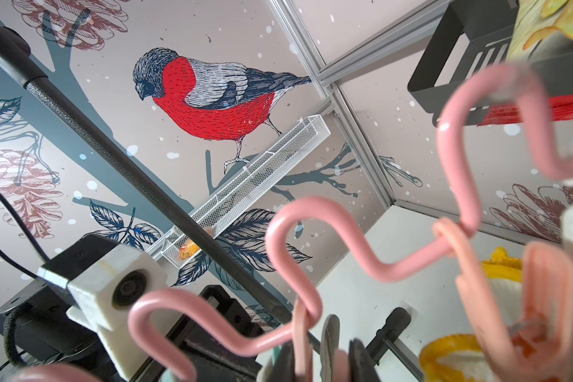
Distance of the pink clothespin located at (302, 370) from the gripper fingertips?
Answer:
2.4 cm
